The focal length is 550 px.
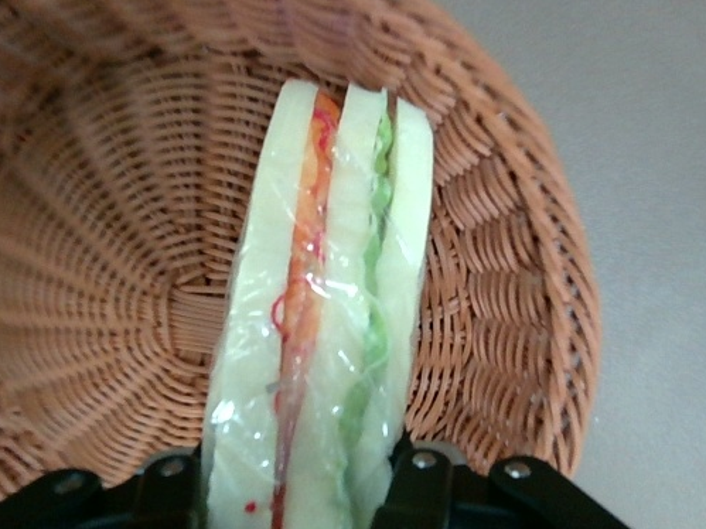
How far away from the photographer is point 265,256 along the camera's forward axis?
13.5cm

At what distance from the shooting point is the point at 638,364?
0.234 m

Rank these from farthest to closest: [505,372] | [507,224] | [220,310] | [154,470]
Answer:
[220,310] > [505,372] > [507,224] > [154,470]

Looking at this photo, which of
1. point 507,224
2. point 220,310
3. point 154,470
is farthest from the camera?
point 220,310

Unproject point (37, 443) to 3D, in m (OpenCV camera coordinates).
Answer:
(-0.142, 0.081, 0.256)

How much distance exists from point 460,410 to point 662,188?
0.124m

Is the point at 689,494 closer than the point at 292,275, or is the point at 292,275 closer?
the point at 292,275

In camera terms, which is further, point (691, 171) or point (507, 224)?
point (691, 171)

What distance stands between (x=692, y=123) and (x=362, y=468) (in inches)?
7.50

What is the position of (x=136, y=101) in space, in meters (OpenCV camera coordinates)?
(-0.085, -0.064, 0.218)

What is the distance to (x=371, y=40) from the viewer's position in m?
0.173

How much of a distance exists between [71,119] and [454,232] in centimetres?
16.0

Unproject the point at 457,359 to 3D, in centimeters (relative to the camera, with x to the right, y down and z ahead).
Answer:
(4.3, 3.9, 22.6)

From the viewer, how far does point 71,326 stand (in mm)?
240

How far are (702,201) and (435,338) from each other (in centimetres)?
12.4

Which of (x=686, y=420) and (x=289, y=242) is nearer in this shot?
(x=289, y=242)

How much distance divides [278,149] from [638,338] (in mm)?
176

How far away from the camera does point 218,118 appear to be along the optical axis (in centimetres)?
21.5

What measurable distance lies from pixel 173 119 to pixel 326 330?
0.426 ft

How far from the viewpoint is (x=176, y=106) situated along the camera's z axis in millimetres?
215

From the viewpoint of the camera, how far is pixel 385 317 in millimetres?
137

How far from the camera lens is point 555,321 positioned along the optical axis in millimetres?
175

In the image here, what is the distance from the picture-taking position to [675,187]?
0.217 meters
